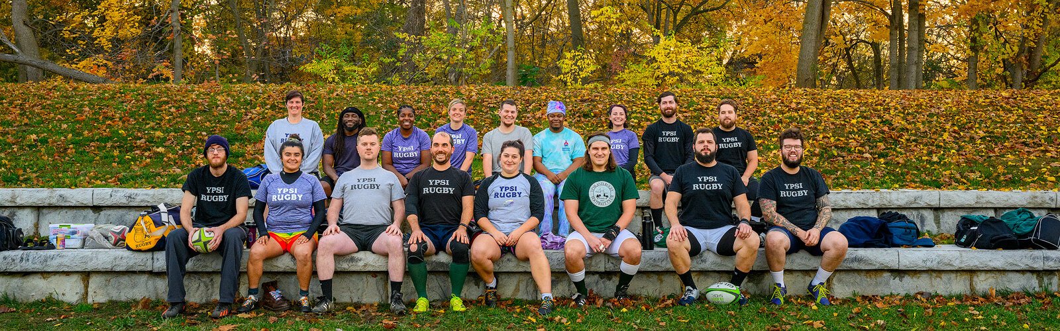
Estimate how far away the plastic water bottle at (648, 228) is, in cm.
632.0
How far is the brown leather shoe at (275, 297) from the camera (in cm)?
589.1
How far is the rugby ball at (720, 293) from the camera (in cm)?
580.5
